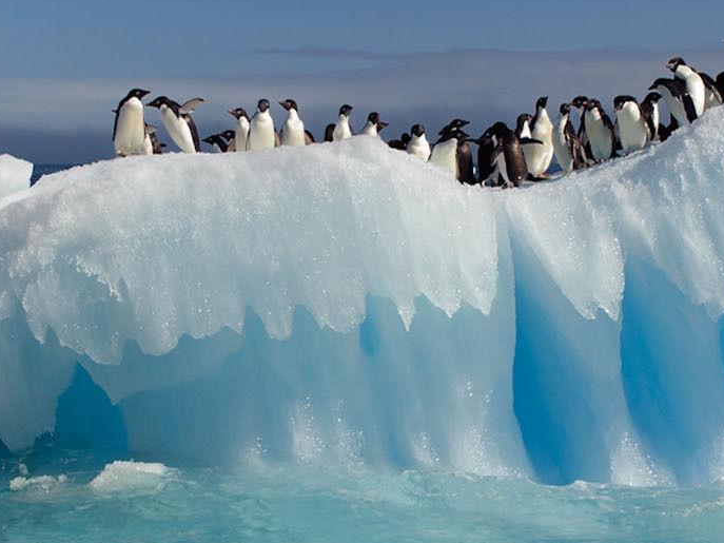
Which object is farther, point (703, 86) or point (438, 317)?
point (703, 86)

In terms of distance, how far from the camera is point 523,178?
1673 cm

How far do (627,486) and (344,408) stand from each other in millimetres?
2139

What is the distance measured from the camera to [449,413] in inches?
351

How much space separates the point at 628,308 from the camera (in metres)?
8.73

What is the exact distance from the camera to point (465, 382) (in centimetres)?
886

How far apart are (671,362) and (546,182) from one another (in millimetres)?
1624

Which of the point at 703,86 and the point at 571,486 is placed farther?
the point at 703,86

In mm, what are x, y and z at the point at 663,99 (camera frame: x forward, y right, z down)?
(17888, 4362, -2468)

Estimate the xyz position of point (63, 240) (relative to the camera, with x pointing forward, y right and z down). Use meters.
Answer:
(8.77, -2.04, -0.20)

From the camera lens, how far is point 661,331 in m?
8.62

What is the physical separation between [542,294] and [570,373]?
0.65 metres

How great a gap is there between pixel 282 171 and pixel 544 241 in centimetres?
183

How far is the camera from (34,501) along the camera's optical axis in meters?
8.69

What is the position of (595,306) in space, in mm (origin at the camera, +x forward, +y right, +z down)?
(8280, 1579, 236)

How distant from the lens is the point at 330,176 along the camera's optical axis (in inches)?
331

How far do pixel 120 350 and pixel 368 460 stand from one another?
193 centimetres

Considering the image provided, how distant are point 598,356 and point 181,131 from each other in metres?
9.39

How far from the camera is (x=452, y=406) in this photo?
890cm

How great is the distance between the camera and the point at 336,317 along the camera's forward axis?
27.6 ft
